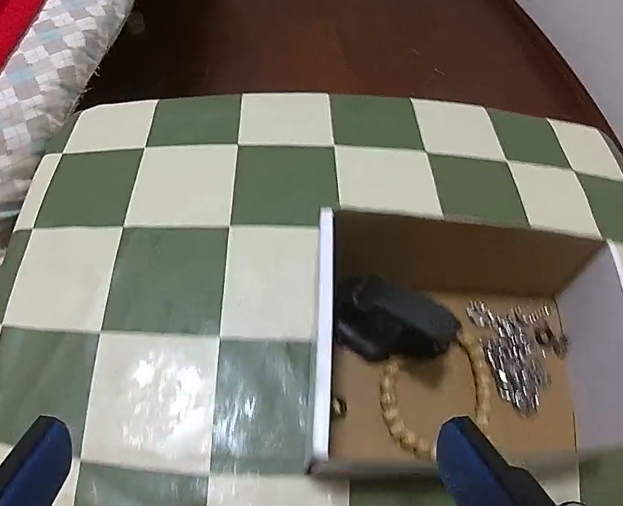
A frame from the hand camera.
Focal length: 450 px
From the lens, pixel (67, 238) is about 29 cm away.
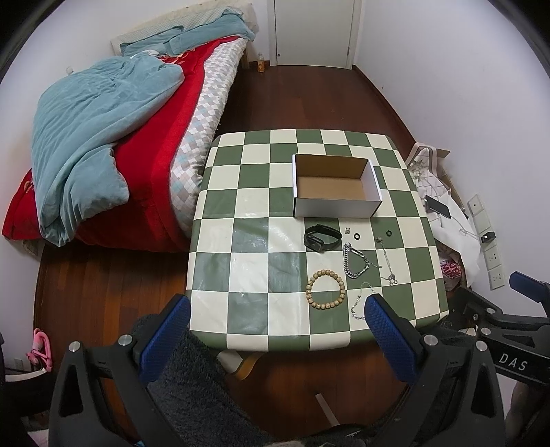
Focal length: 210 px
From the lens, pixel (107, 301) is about 78 cm away.
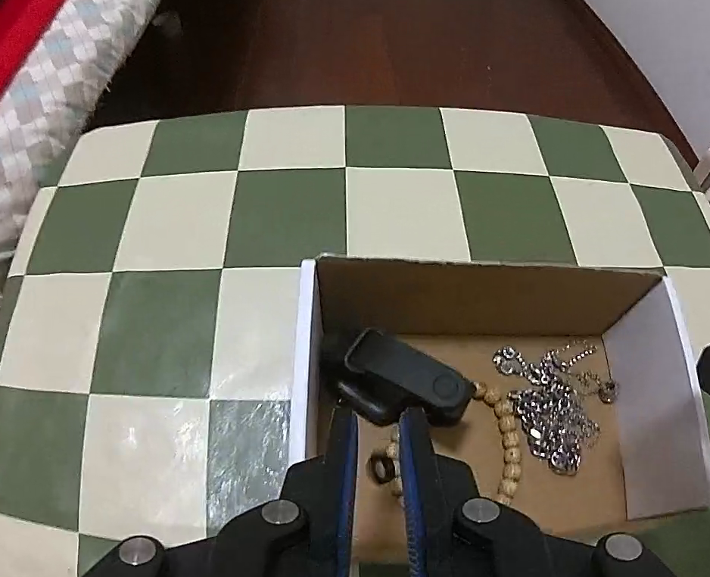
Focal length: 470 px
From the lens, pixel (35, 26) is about 39 cm away.
